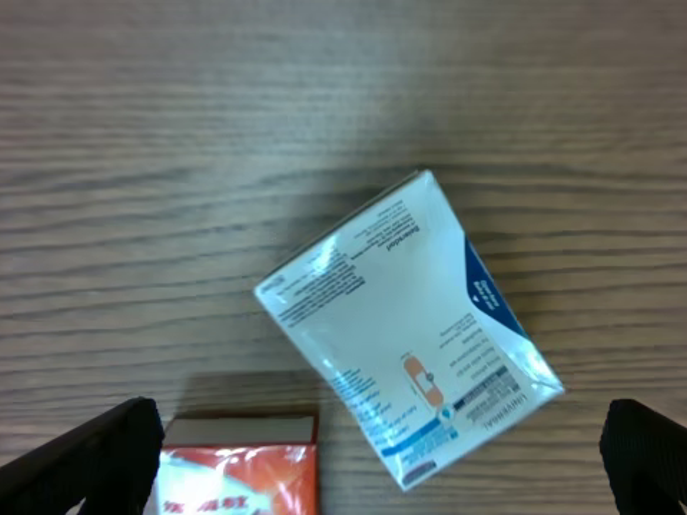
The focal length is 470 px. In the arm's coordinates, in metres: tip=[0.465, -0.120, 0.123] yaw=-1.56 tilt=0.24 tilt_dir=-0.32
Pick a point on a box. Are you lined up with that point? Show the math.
Box: at (384, 301)
Where the gripper would land: (358, 304)
Offset right in the image: about 0.010 m
Offset up in the image: about 0.001 m
Image right, in the arm's axes = (cos(yaw), sin(yaw)) = (cos(-1.56), sin(-1.56)) = (0.011, -1.000)
Image up, in the arm's axes = (-sin(yaw), cos(yaw)) = (1.000, 0.011)
Move = offset right * image right + offset up * image up = 0.010 * (0.011, -1.000) + 0.001 * (1.000, 0.011) = (0.001, -0.010) m
Goal = tip + move = (0.465, -0.120) + (0.001, -0.010) = (0.466, -0.130) m
Length of the move = sqrt(0.001^2 + (-0.010)^2) = 0.010 m
Lined up (within 0.02 m)? 0.010 < 0.02, so yes
